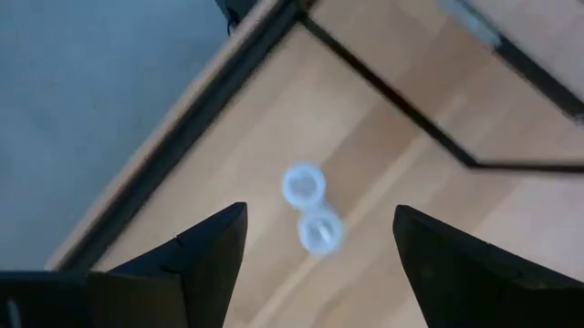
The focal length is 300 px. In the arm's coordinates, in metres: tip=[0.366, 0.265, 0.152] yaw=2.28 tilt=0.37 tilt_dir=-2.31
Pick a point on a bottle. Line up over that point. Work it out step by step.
Bottle: pixel (308, 205)
Spot straight below the gripper: (316, 196)
Offset right in the image ~ -0.005 m
Offset up in the image ~ -0.006 m
Image right, in the arm's axes = (cos(yaw), sin(yaw)) = (cos(2.28), sin(2.28)) = (-0.651, 0.759)
Image up, in the arm's axes = (-sin(yaw), cos(yaw)) = (-0.759, -0.651)
Move = offset right * image right + offset up * image up = -0.005 * (-0.651, 0.759) + (-0.006) * (-0.759, -0.651) = (0.008, 0.000) m
New position = tip + move = (0.366, 0.265) + (0.008, 0.000) = (0.374, 0.265) m
Distance to move = sqrt(0.008**2 + 0.000**2) = 0.008 m
Already lined up (within 0.02 m)? 0.008 < 0.02, so yes
